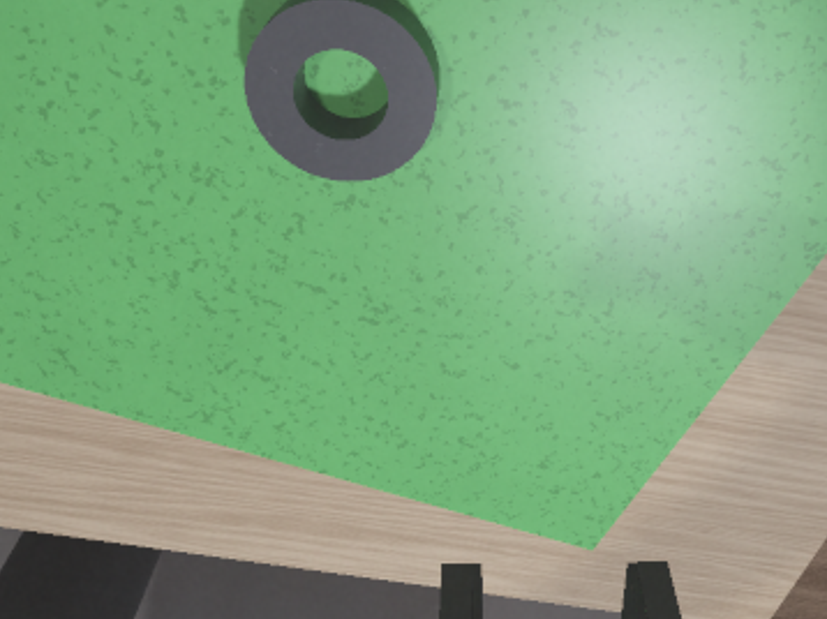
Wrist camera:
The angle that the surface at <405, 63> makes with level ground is 0°.
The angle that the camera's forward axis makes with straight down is 38°.
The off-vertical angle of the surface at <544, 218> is 90°.
